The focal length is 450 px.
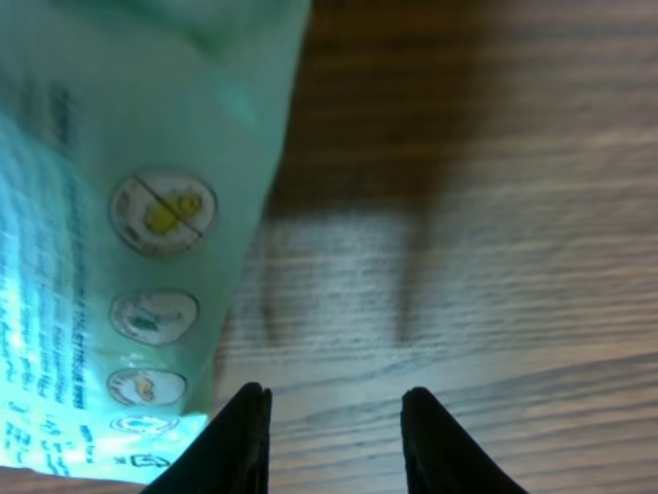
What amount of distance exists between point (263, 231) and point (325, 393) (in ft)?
0.16

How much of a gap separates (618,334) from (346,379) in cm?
6.6

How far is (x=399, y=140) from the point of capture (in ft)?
0.26

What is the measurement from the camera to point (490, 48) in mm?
70

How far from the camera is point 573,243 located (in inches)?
3.46

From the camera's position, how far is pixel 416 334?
4.05 inches

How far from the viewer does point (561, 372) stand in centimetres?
10.8

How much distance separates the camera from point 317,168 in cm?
8.2

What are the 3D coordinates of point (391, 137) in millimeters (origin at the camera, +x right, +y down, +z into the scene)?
(11, -19, 78)

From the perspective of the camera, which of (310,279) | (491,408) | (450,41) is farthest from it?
(491,408)

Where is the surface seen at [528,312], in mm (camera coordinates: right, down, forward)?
(45, 15, 98)

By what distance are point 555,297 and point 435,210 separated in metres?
0.04

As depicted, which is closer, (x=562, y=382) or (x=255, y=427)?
(x=255, y=427)

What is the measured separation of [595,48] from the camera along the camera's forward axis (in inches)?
2.69

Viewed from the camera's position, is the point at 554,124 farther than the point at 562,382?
No

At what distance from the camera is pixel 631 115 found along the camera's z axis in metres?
0.07

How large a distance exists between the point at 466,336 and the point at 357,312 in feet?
0.09

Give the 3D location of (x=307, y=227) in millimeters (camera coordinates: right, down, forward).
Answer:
(-4, -4, 89)

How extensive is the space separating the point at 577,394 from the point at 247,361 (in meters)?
0.09

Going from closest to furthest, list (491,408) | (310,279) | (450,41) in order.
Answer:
(450,41), (310,279), (491,408)

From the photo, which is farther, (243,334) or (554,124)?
(243,334)

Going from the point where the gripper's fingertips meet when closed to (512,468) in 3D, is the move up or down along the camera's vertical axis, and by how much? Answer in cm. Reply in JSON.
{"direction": "down", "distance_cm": 3.2}

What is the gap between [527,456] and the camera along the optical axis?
0.13 meters

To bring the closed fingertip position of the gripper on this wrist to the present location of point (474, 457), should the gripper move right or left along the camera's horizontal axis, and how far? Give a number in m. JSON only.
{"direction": "right", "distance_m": 0.017}

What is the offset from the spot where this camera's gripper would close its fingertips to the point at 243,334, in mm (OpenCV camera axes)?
(-24, -14, 10)

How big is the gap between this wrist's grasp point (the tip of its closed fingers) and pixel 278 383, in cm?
2.5

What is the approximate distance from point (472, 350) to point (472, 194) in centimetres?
4.2
